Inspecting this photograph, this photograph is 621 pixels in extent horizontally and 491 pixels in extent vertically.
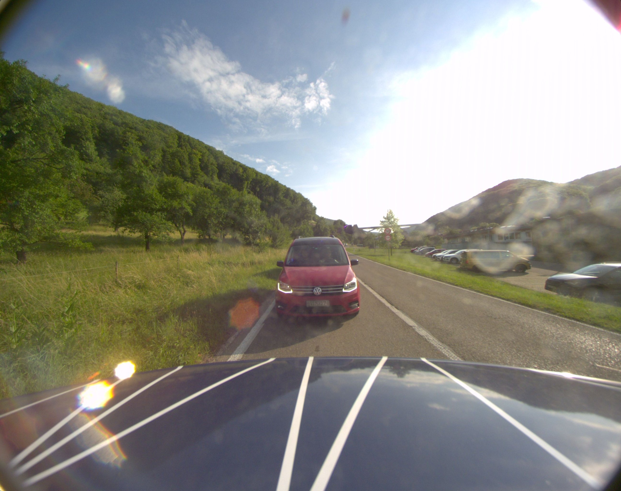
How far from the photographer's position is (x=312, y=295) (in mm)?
3946

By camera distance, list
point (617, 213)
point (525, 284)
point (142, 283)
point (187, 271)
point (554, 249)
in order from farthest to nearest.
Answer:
point (554, 249) → point (617, 213) → point (525, 284) → point (187, 271) → point (142, 283)

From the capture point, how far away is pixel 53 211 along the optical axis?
8994mm

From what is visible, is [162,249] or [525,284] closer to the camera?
[525,284]

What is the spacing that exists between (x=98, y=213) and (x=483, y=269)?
46034 millimetres

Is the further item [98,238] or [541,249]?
[541,249]

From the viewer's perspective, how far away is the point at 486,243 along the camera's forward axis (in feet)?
162

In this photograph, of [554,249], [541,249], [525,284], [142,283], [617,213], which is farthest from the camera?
[541,249]

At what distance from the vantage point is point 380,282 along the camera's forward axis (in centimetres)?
938

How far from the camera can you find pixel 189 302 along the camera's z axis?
6.69 meters

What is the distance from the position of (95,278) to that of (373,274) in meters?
13.4

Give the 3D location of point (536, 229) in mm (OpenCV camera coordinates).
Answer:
(31837, -2583, 30956)

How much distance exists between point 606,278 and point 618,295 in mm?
799

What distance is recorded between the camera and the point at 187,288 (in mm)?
7792

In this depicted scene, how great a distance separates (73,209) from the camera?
482 inches

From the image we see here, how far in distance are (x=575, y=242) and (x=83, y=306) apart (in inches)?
1397

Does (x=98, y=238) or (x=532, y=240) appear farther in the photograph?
(x=532, y=240)

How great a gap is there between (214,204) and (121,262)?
38.7 feet

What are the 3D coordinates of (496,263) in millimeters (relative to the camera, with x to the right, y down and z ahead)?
(15910, 1311, 18748)

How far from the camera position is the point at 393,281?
9631 millimetres

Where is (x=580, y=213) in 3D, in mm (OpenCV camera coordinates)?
(29463, -3724, 23901)

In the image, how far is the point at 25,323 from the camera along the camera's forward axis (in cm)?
413

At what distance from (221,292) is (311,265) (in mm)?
3800
